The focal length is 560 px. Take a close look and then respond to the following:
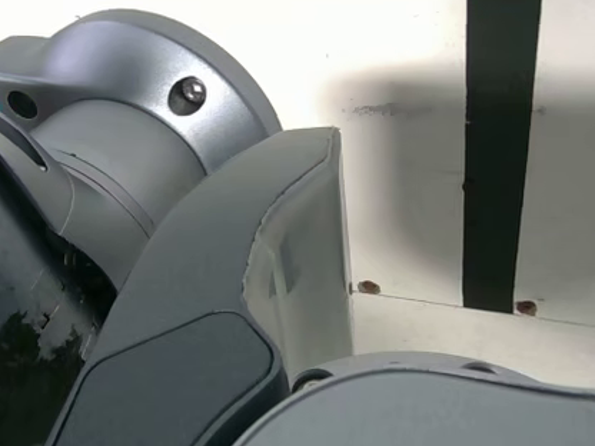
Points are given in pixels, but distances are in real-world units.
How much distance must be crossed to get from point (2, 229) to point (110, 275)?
3.3 centimetres

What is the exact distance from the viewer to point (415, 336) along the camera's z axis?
0.839 ft

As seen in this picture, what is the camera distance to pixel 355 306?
10.01 inches

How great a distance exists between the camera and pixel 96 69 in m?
0.187

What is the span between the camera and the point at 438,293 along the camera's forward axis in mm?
232

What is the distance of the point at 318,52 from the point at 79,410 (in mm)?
136

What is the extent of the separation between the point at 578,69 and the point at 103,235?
14.1 cm

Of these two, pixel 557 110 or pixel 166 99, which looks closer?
pixel 557 110

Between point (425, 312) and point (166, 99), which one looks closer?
point (166, 99)

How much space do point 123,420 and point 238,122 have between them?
13.8 centimetres

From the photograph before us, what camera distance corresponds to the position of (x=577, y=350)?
22.7 centimetres

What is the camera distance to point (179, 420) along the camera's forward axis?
0.066 meters

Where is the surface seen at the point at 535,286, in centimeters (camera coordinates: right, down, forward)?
(9.2, 2.5, 21.2)

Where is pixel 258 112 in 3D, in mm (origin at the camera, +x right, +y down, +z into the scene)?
(-13, -38, 193)

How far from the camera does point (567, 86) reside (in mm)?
156

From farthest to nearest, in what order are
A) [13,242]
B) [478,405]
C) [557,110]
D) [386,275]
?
[386,275] > [557,110] > [13,242] > [478,405]

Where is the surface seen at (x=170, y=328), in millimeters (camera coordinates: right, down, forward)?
(-17, 14, 76)

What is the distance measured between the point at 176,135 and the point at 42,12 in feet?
0.237

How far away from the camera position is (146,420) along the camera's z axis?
67 millimetres

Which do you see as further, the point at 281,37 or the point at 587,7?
the point at 281,37

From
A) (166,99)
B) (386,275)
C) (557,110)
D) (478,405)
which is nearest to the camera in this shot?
(478,405)

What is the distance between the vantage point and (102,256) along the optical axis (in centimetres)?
15.5
